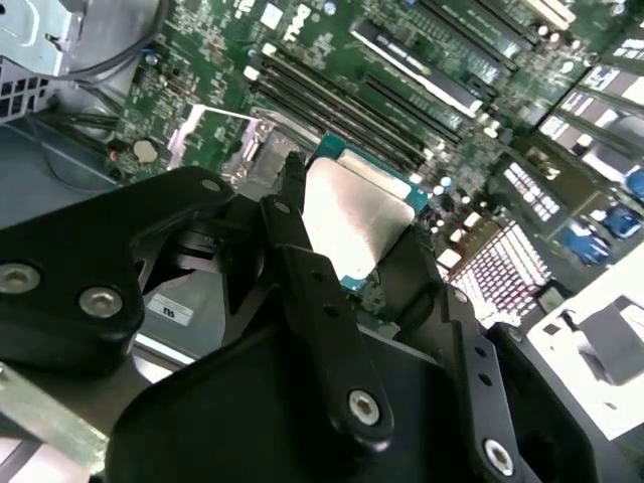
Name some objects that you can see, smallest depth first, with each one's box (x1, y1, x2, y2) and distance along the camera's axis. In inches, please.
1. black RAM slot: [470, 0, 540, 48], 10.8 in
2. black RAM slot: [418, 0, 518, 71], 11.2 in
3. black RAM slot: [273, 49, 424, 149], 11.9 in
4. black RAM slot: [365, 74, 460, 145], 12.0 in
5. black RAM slot: [265, 66, 425, 165], 12.4 in
6. black RAM slot: [264, 72, 419, 169], 12.4 in
7. black RAM slot: [256, 79, 418, 170], 12.5 in
8. black RAM slot: [263, 57, 426, 165], 12.6 in
9. green computer motherboard: [109, 0, 630, 193], 13.6 in

